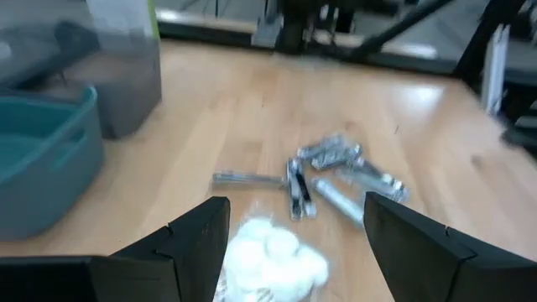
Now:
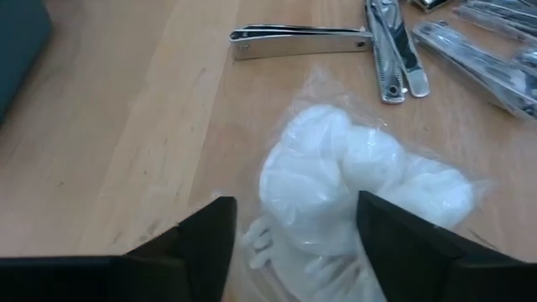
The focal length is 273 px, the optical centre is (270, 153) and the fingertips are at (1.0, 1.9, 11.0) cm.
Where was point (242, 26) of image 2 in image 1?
[219, 169]
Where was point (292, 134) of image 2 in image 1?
[242, 231]
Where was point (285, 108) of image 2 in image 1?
[238, 219]
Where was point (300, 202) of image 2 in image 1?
[243, 261]
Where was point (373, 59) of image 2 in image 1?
[288, 195]
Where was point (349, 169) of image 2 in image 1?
[269, 247]
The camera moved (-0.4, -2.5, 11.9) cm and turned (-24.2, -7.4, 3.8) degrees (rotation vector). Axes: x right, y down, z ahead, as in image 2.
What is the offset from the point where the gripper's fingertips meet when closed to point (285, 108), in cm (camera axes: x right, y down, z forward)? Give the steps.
In image 1: (238, 219)
Lens distortion: small, but there's too little parallax to triangulate reliably
Estimated depth ≈ 14.3 cm
Right of the camera = (x − centre x) × depth / focal length = (285 − 270) × 14.3 / 273 = 0.8 cm
Down from the camera = (y − centre y) × depth / focal length = (108 − 153) × 14.3 / 273 = -2.4 cm
From the fingertips = (right, down, depth) − fingertips = (0.8, -2.4, 14.3) − (1.0, 1.9, 11.0) = (-0.2, -4.3, 3.3) cm
If I closed now, would that point be between the fingertips? no
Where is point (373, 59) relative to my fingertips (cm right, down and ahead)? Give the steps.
In image 1: (288, 195)
Lens distortion: small
Corrected for the turn = (288, 195) rotated by (24.2, 7.4, -3.8) degrees = (324, 75)
Disparity in x = 324 − 373 = -49 px
Pixels from centre = 324 − 270 = 54 px
Depth = (focal length × move right − pixels from centre × move ahead) / disparity = (273 × (-0.4) − 54 × 11.9) / (-49) = (-109.2 − 642.6) / (-49) = -751.8 / (-49) = 15.3 cm
Right of the camera = (x − centre x) × depth / focal length = (373 − 270) × 15.3 / 273 = 5.8 cm
Down from the camera = (y − centre y) × depth / focal length = (59 − 153) × 15.3 / 273 = -5.3 cm
From the fingertips = (right, down, depth) − fingertips = (5.8, -5.3, 15.3) − (1.0, 1.9, 11.0) = (4.8, -7.2, 4.3) cm
If I closed now, would that point be between the fingertips? no
